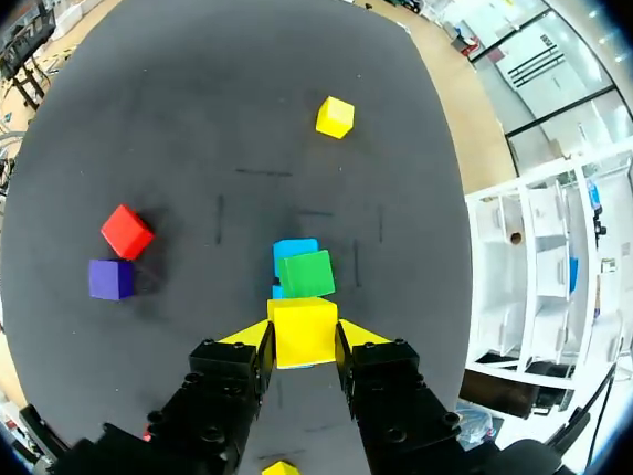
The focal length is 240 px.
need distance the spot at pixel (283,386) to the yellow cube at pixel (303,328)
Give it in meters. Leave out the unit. 0.128
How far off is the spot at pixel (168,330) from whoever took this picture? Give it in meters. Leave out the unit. 0.157
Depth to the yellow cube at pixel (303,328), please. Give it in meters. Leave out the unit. 0.104
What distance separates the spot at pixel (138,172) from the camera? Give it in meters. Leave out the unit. 0.163
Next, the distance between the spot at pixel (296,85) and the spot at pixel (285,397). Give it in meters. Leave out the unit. 0.337
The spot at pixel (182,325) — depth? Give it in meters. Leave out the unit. 0.163
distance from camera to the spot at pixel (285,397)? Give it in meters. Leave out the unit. 0.184
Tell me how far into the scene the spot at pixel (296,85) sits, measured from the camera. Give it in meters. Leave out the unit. 0.235
